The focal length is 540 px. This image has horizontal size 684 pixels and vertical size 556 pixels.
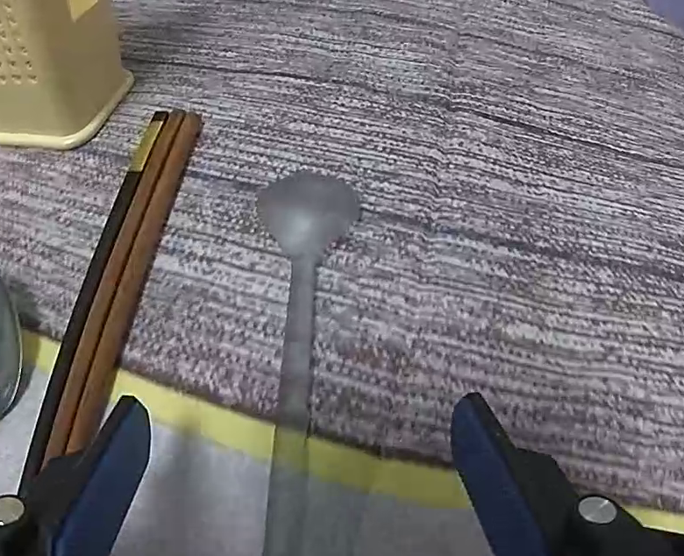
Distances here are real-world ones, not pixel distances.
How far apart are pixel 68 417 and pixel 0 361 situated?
29mm

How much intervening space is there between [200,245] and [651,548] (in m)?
0.162

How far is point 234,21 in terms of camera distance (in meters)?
0.287

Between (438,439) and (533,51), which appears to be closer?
(438,439)

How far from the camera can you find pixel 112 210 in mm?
185

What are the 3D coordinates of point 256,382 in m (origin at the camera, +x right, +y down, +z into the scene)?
(-0.024, 0.030, 0.152)

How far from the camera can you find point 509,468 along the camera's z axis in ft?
0.289

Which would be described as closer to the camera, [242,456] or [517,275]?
[242,456]

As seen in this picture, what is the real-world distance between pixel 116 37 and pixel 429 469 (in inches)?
9.01

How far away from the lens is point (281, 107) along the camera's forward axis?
0.232m

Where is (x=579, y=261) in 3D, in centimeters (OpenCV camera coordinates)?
(8.6, -0.5, 18.1)

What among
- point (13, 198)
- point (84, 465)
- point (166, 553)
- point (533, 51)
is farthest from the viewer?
point (533, 51)

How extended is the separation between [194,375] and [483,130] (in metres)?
0.160

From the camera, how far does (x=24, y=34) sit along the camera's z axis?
0.168 metres

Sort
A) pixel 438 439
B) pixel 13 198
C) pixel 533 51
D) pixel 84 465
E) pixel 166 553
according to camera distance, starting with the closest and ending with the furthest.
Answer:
pixel 84 465, pixel 166 553, pixel 438 439, pixel 13 198, pixel 533 51

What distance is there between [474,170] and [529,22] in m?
0.164

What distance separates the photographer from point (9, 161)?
20.9cm

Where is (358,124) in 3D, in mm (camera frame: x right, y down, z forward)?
(8, -66, 226)

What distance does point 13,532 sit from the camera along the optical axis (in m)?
0.064

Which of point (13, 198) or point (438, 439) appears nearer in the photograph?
point (438, 439)

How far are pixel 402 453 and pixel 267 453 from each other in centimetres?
3.7

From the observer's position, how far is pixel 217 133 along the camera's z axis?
8.71 inches

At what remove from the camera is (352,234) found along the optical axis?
0.189m
